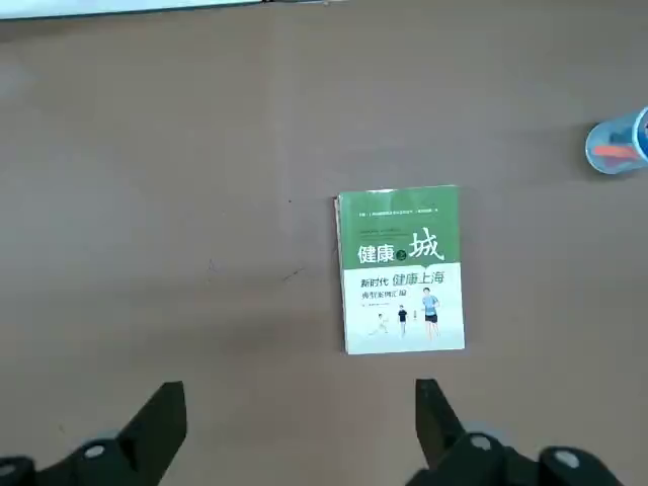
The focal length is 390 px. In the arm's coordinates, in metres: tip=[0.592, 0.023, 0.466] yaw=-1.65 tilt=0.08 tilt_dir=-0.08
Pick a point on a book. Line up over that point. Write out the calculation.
Book: at (397, 233)
Going straight down, the gripper lands at: (321, 270)
Offset right in the image ≈ 0.111 m
Offset up in the image ≈ 0.057 m
Image right, in the arm's axes = (cos(yaw), sin(yaw)) = (cos(-1.65), sin(-1.65)) = (-0.079, -0.997)
Image up, in the arm's axes = (-sin(yaw), cos(yaw)) = (0.997, -0.079)
Move = offset right × image right + offset up × image up = 0.111 × (-0.079, -0.997) + 0.057 × (0.997, -0.079) = (0.048, -0.115) m
Goal = tip + move = (0.592, 0.023) + (0.048, -0.115) = (0.640, -0.092) m
Distance to move = √(0.048² + (-0.115)²) = 0.125 m
Lined up before moving (within 0.02 m)? 0.125 ≥ 0.02, so no
